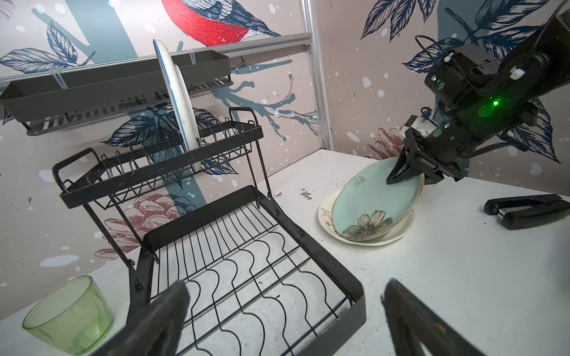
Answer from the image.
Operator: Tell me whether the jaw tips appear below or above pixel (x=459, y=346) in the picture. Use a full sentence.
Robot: The jaw tips appear above pixel (x=459, y=346) in the picture.
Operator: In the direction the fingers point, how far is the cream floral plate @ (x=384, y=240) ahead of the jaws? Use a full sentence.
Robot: Projected onto the approach axis, the distance from the fingertips to the cream floral plate @ (x=384, y=240) comes to 22.7 centimetres.
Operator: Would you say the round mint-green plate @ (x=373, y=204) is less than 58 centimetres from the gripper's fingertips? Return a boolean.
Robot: true
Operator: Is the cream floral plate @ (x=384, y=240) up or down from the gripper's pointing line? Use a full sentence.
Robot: In the tool frame, pointing straight at the cream floral plate @ (x=384, y=240) requires the gripper to move down.
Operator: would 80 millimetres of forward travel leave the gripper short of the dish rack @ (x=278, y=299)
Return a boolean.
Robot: true
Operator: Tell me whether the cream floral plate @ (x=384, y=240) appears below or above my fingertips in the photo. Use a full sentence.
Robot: The cream floral plate @ (x=384, y=240) appears above the fingertips in the photo.
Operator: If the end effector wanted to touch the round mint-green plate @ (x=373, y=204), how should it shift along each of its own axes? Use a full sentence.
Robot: The hand-frame displacement from the fingertips to the round mint-green plate @ (x=373, y=204) is 19.2 centimetres right, 15.5 centimetres down and 28.5 centimetres forward.
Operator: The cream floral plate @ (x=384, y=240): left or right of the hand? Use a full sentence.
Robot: To center on the cream floral plate @ (x=384, y=240), the arm must translate right.
